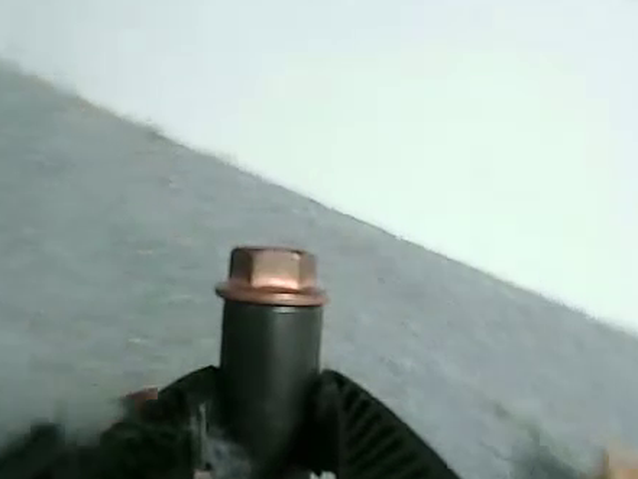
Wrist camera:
> Next: point (252, 449) or point (376, 28), which is closer to the camera? Answer in JSON.
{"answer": "point (252, 449)"}
> What distance is the copper bolt at pixel (271, 275) from the camera at? In centimeters, please. No need to be exact. Answer in JSON.
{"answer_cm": 12}
> Depth of the black sleeve at pixel (268, 378) from the viewer? In centimeters, please. No need to be exact. Answer in JSON.
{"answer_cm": 12}
> what depth is point (567, 381) at
In centimeters, please. No need to be exact. Answer in JSON.
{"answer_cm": 39}
> please estimate depth for point (415, 375)
In centimeters, please. No need to be exact. Answer in JSON.
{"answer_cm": 35}
> Depth reading at point (534, 158)? In centimeters, please. No need to be exact. Answer in JSON.
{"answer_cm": 45}
